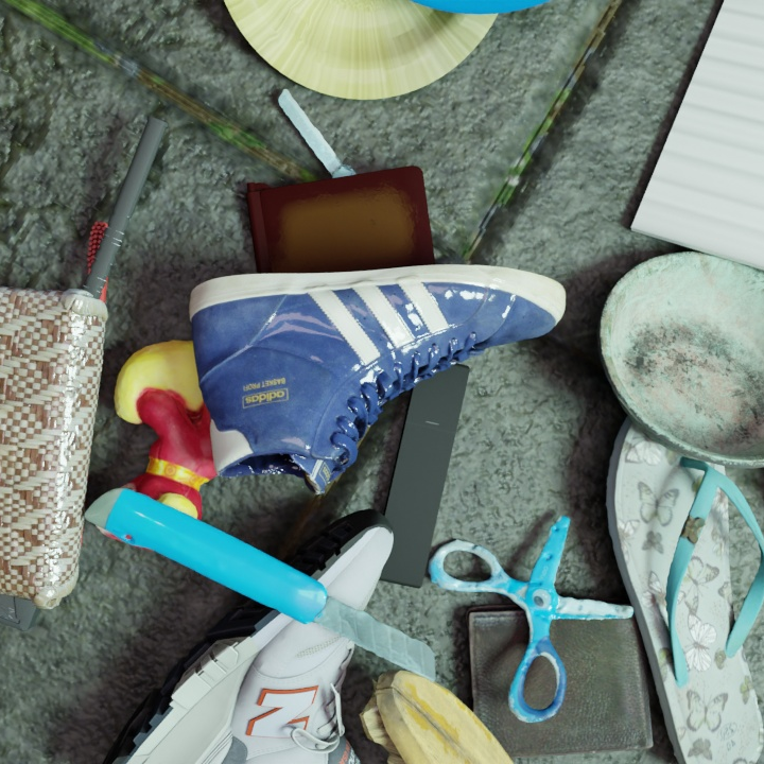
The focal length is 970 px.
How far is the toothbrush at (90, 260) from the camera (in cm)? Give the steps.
Edge pixels: (102, 221), (102, 535)
True size parallel to the image plane ≈ 19.9 cm
Apparent size = 535 - 221 = 314 px
Depth = focal length · true size / apparent size = 970 · 19.9 / 314 = 61.5 cm
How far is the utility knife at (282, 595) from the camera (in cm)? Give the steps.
Edge pixels: (94, 500), (434, 659)
True size parallel to the image plane ≈ 21.0 cm
Apparent size = √((434 - 94)² + (659 - 500)²) = 375 px
Depth = focal length · true size / apparent size = 970 · 21.0 / 375 = 54.3 cm
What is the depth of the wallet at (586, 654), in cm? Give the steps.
Edge pixels: (470, 682), (647, 682)
True size parallel to the image plane ≈ 11.8 cm
Apparent size = 647 - 470 = 177 px
Depth = focal length · true size / apparent size = 970 · 11.8 / 177 = 64.7 cm
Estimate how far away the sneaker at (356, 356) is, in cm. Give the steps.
Edge pixels: (190, 325), (566, 307)
True size parallel to the image plane ≈ 22.3 cm
Apparent size = √((566 - 190)² + (325 - 307)²) = 376 px
Depth = focal length · true size / apparent size = 970 · 22.3 / 376 = 57.5 cm
